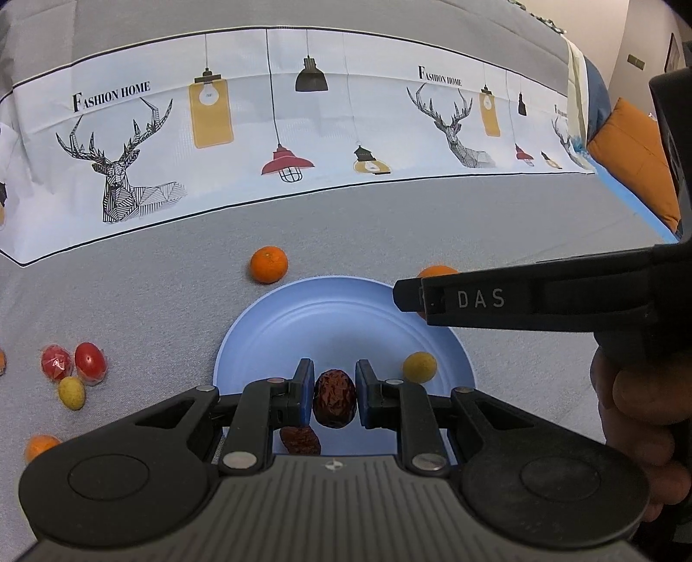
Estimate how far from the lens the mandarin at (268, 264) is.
30.3 centimeters
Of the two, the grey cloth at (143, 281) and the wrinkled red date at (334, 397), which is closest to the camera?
the wrinkled red date
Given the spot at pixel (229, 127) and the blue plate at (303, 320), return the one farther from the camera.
the spot at pixel (229, 127)
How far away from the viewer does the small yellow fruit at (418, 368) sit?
24.3 centimeters
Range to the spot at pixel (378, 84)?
49.5 centimeters
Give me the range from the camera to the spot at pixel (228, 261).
32.4 centimeters
